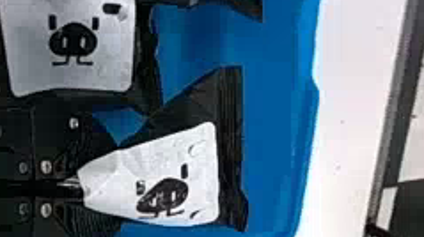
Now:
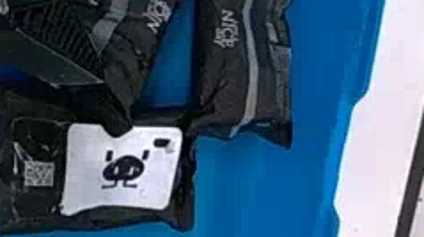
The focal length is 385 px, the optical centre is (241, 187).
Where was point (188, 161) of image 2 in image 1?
[148, 34]
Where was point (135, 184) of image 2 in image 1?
[91, 61]
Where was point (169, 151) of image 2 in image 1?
[122, 18]
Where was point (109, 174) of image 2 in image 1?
[57, 46]
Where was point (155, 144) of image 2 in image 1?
[104, 9]
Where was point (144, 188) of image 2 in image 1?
[102, 65]
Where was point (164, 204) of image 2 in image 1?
[127, 85]
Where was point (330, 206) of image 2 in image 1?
[309, 76]
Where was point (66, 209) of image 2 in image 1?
[15, 89]
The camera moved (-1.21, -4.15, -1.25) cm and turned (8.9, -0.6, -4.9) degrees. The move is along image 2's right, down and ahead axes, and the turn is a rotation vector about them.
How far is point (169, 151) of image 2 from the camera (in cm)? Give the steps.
Match in image 1: (122, 18)
Lens distortion: small
With the camera's turn undone = (122, 18) rotated by (-8.9, 0.6, 4.9) degrees = (144, 77)
Parallax in y = 77 − 151 = -74 px
Pixels from centre = 77 − 187 = -110 px
Depth = (focal length × move down − pixels from centre × move ahead) ÷ parallax = (385 × (-4.15) − (-110) × (-1.25)) ÷ (-74) = (-1597.75 − 137.5) ÷ (-74) = -1735.25 ÷ (-74) = 23.4 cm
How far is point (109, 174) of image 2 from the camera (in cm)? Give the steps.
Match in image 1: (57, 46)
Lens distortion: small
With the camera's turn undone = (57, 46) rotated by (-8.9, 0.6, 4.9) degrees = (80, 97)
Parallax in y = 97 − 174 = -77 px
Pixels from centre = 97 − 187 = -90 px
Depth = (focal length × move down − pixels from centre × move ahead) ÷ parallax = (385 × (-4.15) − (-90) × (-1.25)) ÷ (-77) = (-1597.75 − 112.5) ÷ (-77) = -1710.25 ÷ (-77) = 22.2 cm
